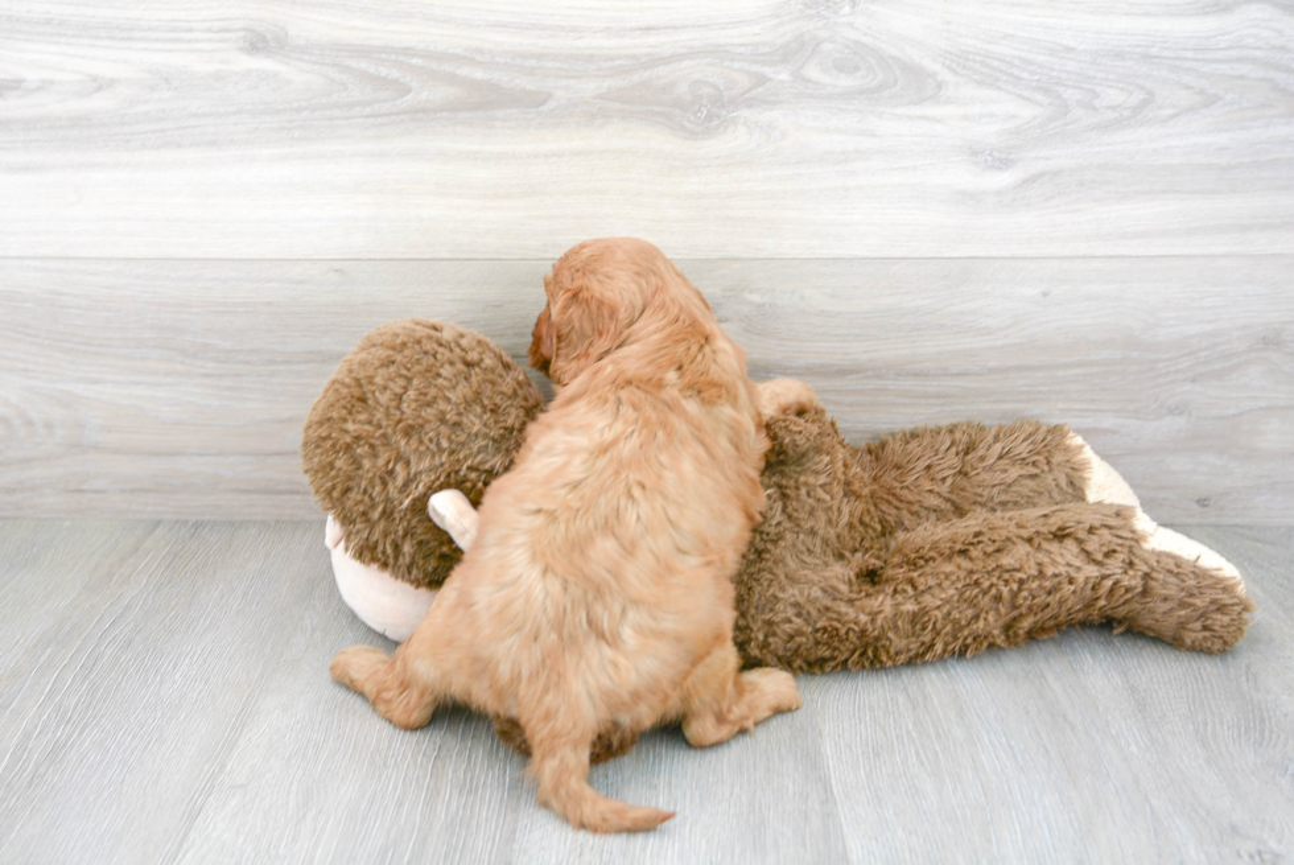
depth of the golden puppy at pixel 605,540
A) 43 cm B) 62 cm
B
In this image, is the golden puppy at pixel 605,540 narrower than 10 cm?
A) Yes B) No
B
